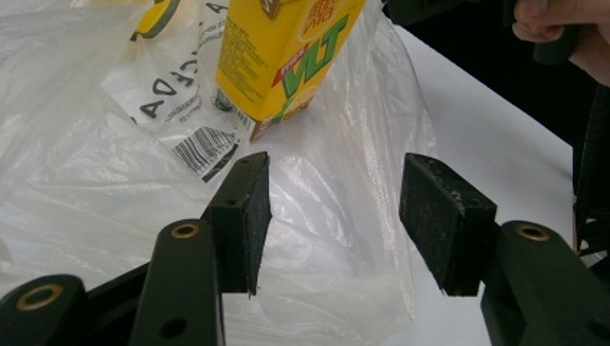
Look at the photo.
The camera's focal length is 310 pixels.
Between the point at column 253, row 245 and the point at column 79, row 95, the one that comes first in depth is the point at column 253, row 245.
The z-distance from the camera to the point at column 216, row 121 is 7 inches.
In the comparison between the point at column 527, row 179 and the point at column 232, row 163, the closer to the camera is the point at column 232, row 163.
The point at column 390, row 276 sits 8 inches from the camera.
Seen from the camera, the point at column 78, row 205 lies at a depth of 6 inches.
